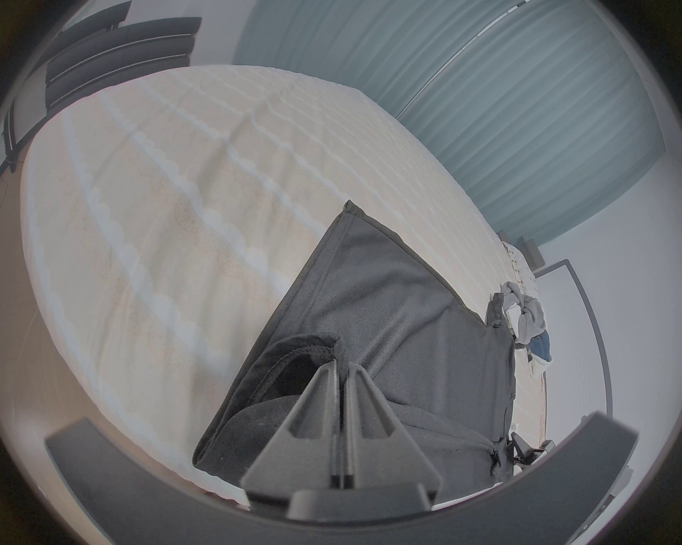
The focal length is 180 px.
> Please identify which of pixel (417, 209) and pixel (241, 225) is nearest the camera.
Pixel (241, 225).
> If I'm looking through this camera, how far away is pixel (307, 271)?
Approximately 16.3 cm.
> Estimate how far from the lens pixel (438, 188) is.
Approximately 56.1 cm.
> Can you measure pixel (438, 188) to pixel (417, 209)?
Approximately 31.2 cm.
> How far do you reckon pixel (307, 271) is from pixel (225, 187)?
Approximately 11.6 cm.
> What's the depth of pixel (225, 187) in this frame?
Approximately 15.1 cm.
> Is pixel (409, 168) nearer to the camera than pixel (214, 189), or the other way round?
Pixel (214, 189).
